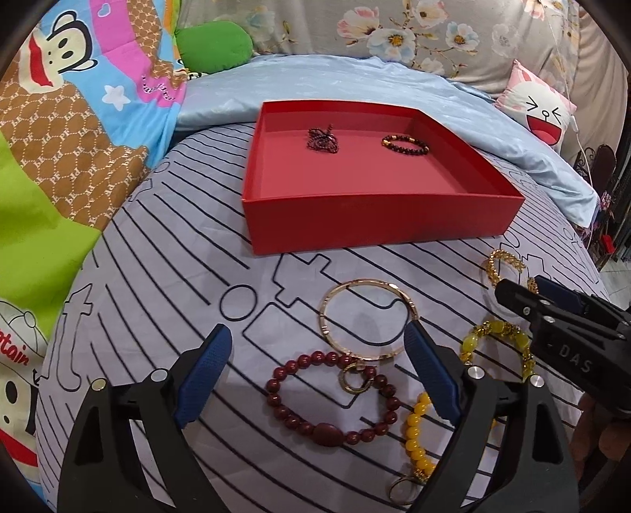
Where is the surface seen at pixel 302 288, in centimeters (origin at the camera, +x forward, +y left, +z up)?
(15.7, 0.9, -2.1)

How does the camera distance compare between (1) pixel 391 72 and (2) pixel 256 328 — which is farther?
(1) pixel 391 72

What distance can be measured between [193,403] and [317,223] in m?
0.12

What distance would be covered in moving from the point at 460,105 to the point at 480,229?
22.44 inches

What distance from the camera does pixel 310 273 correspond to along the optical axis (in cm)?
16.4

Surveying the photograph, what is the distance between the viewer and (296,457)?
91mm

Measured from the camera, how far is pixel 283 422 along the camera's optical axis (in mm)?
103

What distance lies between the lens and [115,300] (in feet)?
0.45

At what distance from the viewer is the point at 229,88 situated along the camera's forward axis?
390 mm

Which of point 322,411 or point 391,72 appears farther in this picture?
point 391,72

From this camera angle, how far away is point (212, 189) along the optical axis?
0.22m

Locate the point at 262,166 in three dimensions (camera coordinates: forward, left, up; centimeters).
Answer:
(24.2, 5.7, 9.6)

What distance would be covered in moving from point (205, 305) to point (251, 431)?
0.275 ft

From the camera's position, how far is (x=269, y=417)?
105 millimetres

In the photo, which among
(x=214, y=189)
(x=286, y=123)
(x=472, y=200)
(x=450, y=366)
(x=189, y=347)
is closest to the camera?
(x=450, y=366)

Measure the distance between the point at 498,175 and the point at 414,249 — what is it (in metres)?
0.13

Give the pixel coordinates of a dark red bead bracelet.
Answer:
[331,399]

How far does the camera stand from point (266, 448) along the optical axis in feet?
0.31

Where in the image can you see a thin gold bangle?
(369, 320)
